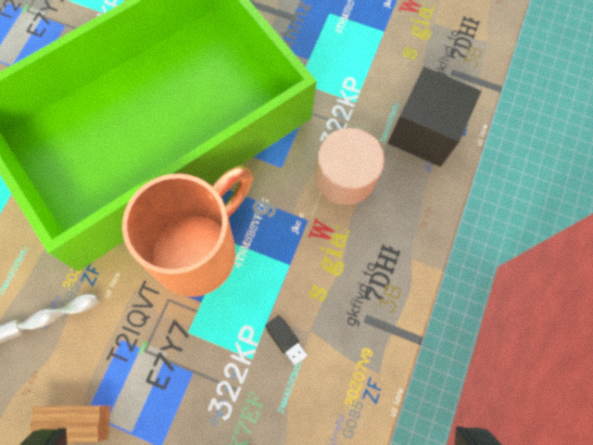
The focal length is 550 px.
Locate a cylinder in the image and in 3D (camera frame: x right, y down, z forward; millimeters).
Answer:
(348,166), at (41, -44, 433)

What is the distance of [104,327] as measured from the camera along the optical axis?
42.8cm

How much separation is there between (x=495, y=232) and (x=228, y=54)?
43.95 inches

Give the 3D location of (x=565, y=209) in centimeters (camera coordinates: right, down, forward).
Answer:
(70.6, -3.3, 146.8)

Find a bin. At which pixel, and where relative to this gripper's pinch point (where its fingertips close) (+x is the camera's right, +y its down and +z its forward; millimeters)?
(134,112), offset (-136, -141, 371)

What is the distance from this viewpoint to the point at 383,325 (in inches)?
17.25

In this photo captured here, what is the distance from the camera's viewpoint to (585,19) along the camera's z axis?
1.65m

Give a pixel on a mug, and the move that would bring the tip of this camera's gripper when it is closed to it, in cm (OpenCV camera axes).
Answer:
[185,230], offset (-8.5, -3.7, 34.0)

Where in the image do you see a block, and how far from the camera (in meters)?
(74, 420), 0.382 meters

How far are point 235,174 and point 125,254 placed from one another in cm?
12.8

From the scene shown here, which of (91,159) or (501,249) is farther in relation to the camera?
(501,249)

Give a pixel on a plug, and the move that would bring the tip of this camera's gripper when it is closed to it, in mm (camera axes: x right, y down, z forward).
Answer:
[285, 339], offset (-2, 47, 313)

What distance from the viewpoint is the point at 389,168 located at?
1.570 feet

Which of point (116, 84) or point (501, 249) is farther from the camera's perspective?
point (501, 249)

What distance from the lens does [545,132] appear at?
1.53 meters

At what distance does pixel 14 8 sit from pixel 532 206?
131.3 cm

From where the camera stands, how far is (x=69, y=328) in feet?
1.40

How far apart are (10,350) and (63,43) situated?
0.808 ft

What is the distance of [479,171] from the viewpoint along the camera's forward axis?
1491 mm

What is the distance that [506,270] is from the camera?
133.9 cm

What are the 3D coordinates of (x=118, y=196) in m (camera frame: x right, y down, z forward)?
(-0.151, -0.022, 0.458)
